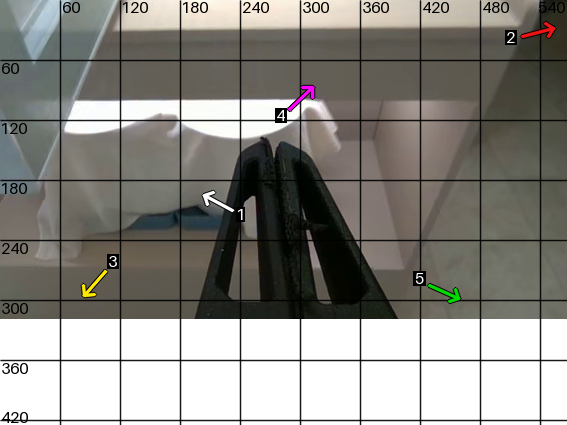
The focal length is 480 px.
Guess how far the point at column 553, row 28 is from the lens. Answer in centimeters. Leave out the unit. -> 216.5
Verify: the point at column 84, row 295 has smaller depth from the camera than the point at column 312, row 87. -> nope
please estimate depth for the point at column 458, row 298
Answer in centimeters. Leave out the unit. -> 131.4
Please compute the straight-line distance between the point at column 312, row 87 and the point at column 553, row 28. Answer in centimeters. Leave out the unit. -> 198.7
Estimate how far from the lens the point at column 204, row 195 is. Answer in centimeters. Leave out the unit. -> 84.7
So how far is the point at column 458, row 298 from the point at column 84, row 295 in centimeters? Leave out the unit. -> 95.6
